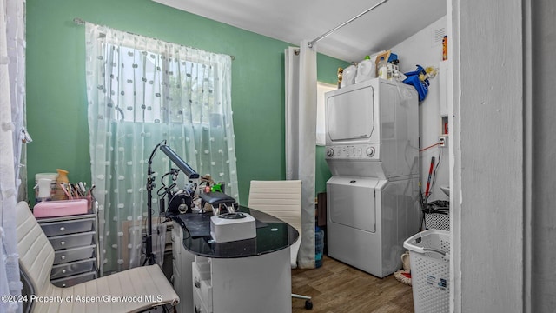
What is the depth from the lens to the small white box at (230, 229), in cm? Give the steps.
Edges: (210, 230), (255, 223)
Real span across the line of sight ≈ 23.3 cm
Apparent span = √((255 - 210)² + (230 - 223)²) = 46 px
Focal length ≈ 260 px
Depth = focal length · real span / apparent span = 260 · 23.3 / 46 = 131.7 cm
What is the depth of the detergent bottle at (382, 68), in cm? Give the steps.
Edges: (381, 56), (382, 78)
Real span across the line of sight ≈ 24.3 cm
Apparent span = √((382 - 381)² + (78 - 56)²) = 22 px
Depth = focal length · real span / apparent span = 260 · 24.3 / 22 = 287.2 cm
